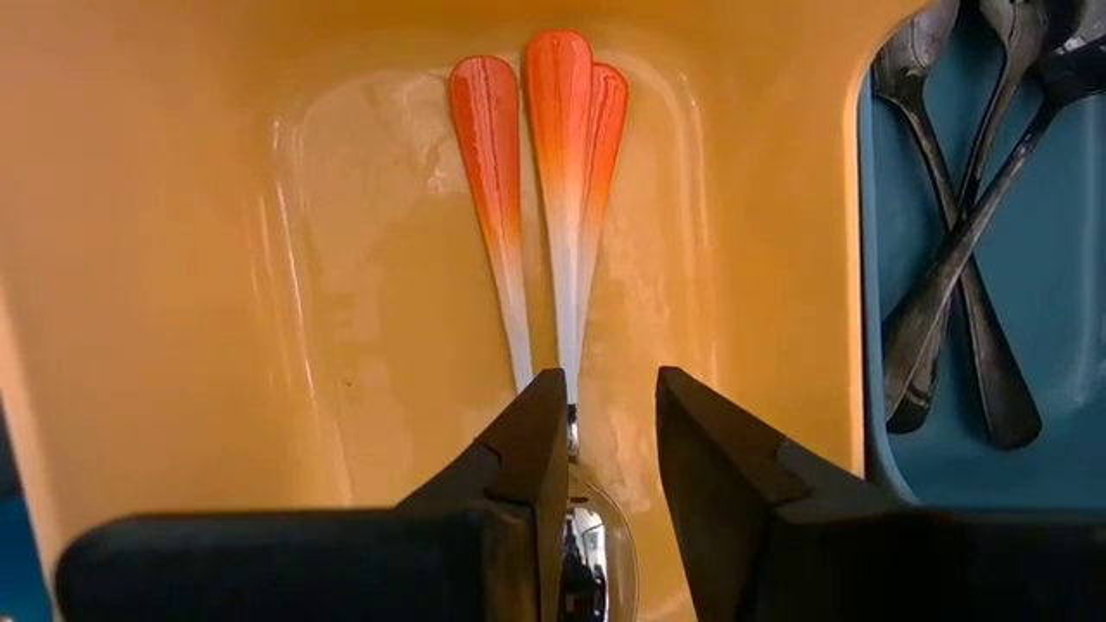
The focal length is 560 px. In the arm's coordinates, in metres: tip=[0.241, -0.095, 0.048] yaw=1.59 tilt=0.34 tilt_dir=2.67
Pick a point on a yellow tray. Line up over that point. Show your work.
Yellow tray: at (254, 344)
Going straight down, the gripper lands at: (563, 370)
Error right in the image: about -0.078 m
Error up in the image: about 0.008 m
Image right, in the arm's axes = (cos(yaw), sin(yaw)) = (cos(1.59), sin(1.59)) = (-0.019, 1.000)
Image up, in the arm's axes = (-sin(yaw), cos(yaw)) = (-1.000, -0.019)
Move = error right * image right + error up * image up = -0.078 * (-0.019, 1.000) + 0.008 * (-1.000, -0.019) = (-0.007, -0.078) m
New position = tip + move = (0.241, -0.095) + (-0.007, -0.078) = (0.234, -0.173) m
Distance to move = sqrt((-0.007)^2 + (-0.078)^2) = 0.078 m
Lined up before the move (within 0.02 m)? 0.078 >= 0.02, so no
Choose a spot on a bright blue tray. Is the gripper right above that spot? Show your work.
Bright blue tray: at (939, 465)
Going straight down, the gripper lands at: (563, 370)
Error right in the image: about 0.131 m
Error up in the image: about -0.039 m
Image right, in the arm's axes = (cos(yaw), sin(yaw)) = (cos(1.59), sin(1.59)) = (-0.019, 1.000)
Image up, in the arm's axes = (-sin(yaw), cos(yaw)) = (-1.000, -0.019)
Move = error right * image right + error up * image up = 0.131 * (-0.019, 1.000) + (-0.039) * (-1.000, -0.019) = (0.037, 0.132) m
New position = tip + move = (0.241, -0.095) + (0.037, 0.132) = (0.278, 0.037) m
Distance to move = sqrt(0.037^2 + 0.132^2) = 0.137 m
Lined up (within 0.02 m)? 0.137 >= 0.02, so no
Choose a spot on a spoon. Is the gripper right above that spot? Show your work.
Spoon: at (1068, 68)
Going straight down, the gripper lands at: (563, 370)
Error right in the image: about 0.155 m
Error up in the image: about 0.088 m
Image right, in the arm's axes = (cos(yaw), sin(yaw)) = (cos(1.59), sin(1.59)) = (-0.019, 1.000)
Image up, in the arm's axes = (-sin(yaw), cos(yaw)) = (-1.000, -0.019)
Move = error right * image right + error up * image up = 0.155 * (-0.019, 1.000) + 0.088 * (-1.000, -0.019) = (-0.091, 0.153) m
New position = tip + move = (0.241, -0.095) + (-0.091, 0.153) = (0.150, 0.058) m
Distance to move = sqrt((-0.091)^2 + 0.153^2) = 0.178 m
Lined up (within 0.02 m)? 0.178 >= 0.02, so no
